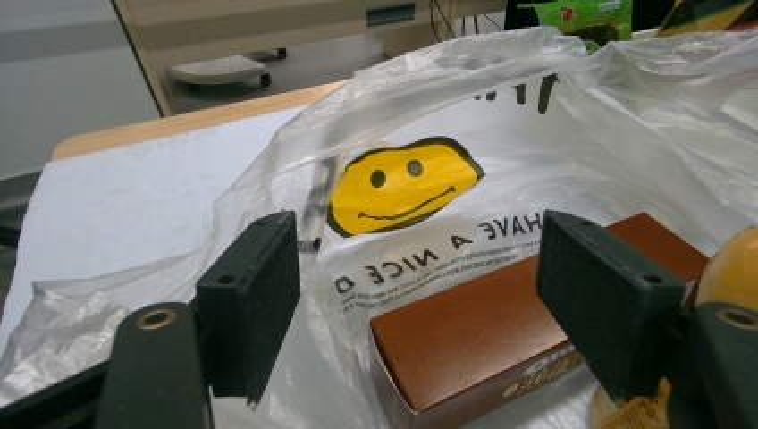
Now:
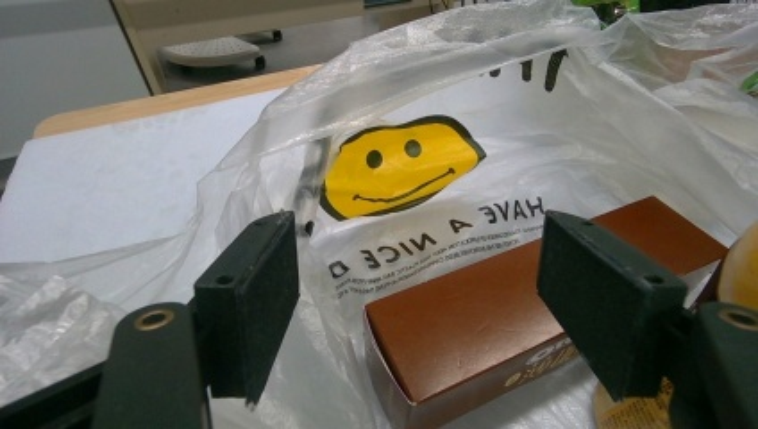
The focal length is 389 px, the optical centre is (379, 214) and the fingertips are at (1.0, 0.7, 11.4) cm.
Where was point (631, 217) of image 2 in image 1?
[625, 230]
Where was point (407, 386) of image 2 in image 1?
[409, 395]
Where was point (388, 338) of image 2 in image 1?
[392, 350]
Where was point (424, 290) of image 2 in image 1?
[426, 304]
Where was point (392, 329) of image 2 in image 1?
[395, 342]
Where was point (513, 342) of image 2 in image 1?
[510, 354]
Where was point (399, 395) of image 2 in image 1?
[402, 405]
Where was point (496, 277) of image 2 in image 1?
[493, 292]
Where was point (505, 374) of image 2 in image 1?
[503, 385]
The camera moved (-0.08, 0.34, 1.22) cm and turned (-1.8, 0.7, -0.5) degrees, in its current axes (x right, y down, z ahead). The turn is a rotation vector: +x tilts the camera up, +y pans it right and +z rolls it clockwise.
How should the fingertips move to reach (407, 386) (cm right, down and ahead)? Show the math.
In image 1: (409, 395)
Lens distortion: small
With the camera's turn undone = (409, 395) rotated by (1.8, -0.7, 0.5) degrees = (402, 380)
Parallax in y = 380 − 386 = -6 px, too small to triangulate
Estimated depth ≈ 15.0 cm
Right of the camera = (x − centre x) × depth / focal length = (407 − 379) × 15.0 / 389 = 1.1 cm
Down from the camera = (y − centre y) × depth / focal length = (386 − 214) × 15.0 / 389 = 6.6 cm
Offset = (right, down, depth) − fingertips = (1.1, 6.6, 15.0) − (1.0, 0.7, 11.4) = (0.1, 5.9, 3.6) cm
Between the fingers? no
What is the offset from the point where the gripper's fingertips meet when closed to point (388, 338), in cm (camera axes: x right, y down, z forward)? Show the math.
In image 1: (392, 350)
Lens distortion: small
With the camera's turn undone = (392, 350) rotated by (1.8, -0.7, 0.5) degrees = (386, 336)
Parallax in x = 386 − 388 = -2 px, too small to triangulate
Estimated depth ≈ 16.3 cm
Right of the camera = (x − centre x) × depth / focal length = (388 − 379) × 16.3 / 389 = 0.4 cm
Down from the camera = (y − centre y) × depth / focal length = (338 − 214) × 16.3 / 389 = 5.2 cm
Offset = (right, down, depth) − fingertips = (0.4, 5.2, 16.3) − (1.0, 0.7, 11.4) = (-0.6, 4.5, 4.9) cm
Between the fingers? no
